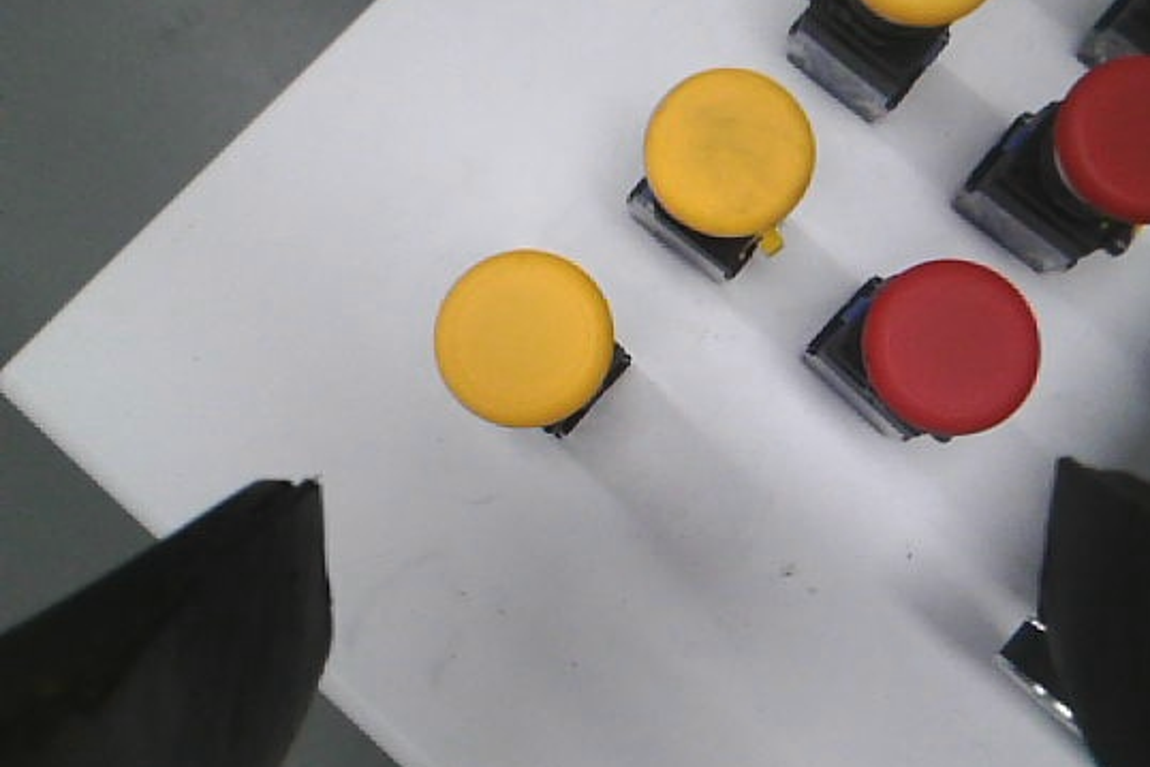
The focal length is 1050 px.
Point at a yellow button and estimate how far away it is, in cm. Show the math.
Position in the image: (524, 323)
Opposite edges: (434, 338), (612, 338)
Apparent size = 612 − 434 = 178 px
True size ≈ 3.7 cm
Distance = focal length × true size ÷ apparent size = 1050 × 3.7 ÷ 178 = 21.8 cm
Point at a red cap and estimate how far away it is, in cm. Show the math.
Position in the image: (952, 338)
Opposite edges: (864, 348), (1037, 348)
Apparent size = 1037 − 864 = 173 px
True size ≈ 3.8 cm
Distance = focal length × true size ÷ apparent size = 1050 × 3.8 ÷ 173 = 23.1 cm
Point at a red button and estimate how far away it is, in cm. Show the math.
Position in the image: (1138, 124)
Opposite edges: (1140, 56), (1140, 223)
Apparent size = 223 − 56 = 167 px
True size ≈ 3.8 cm
Distance = focal length × true size ÷ apparent size = 1050 × 3.8 ÷ 167 = 23.9 cm
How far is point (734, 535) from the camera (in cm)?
29.4
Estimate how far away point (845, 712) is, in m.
0.290
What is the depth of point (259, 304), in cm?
29.5
